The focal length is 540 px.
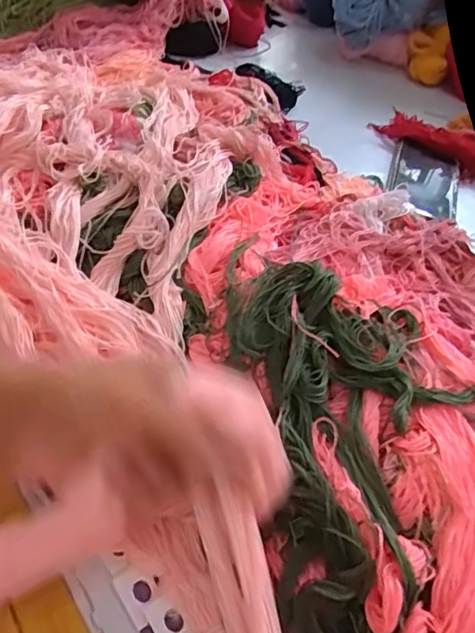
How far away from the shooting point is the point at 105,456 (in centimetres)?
26.9

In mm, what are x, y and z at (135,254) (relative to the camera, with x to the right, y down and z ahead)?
(-78, -47, 405)

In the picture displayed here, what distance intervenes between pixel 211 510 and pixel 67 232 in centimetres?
23.9

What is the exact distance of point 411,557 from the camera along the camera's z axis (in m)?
0.280

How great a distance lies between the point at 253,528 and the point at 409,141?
55.1cm

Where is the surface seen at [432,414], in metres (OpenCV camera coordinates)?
(0.118, 0.059, 0.327)

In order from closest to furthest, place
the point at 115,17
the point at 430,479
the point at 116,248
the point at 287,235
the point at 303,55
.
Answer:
the point at 430,479, the point at 116,248, the point at 287,235, the point at 115,17, the point at 303,55

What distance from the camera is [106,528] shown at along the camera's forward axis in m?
0.282

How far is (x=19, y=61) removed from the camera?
650 millimetres

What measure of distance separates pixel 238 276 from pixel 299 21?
71.0 cm

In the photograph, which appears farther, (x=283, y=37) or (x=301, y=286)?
(x=283, y=37)

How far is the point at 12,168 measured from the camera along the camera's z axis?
0.455m

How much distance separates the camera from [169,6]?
0.741m

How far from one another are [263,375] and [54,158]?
0.875 ft

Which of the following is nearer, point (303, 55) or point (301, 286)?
point (301, 286)

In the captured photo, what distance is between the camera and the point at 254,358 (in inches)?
14.04

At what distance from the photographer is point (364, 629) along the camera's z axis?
0.888 ft

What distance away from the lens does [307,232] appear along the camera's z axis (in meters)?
0.462

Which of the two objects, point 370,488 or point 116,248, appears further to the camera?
point 116,248

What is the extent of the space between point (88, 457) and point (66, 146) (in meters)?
0.298

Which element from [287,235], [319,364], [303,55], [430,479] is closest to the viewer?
[430,479]

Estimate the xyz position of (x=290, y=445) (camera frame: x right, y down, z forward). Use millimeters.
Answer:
(32, 76, 319)

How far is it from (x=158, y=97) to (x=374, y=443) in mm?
390
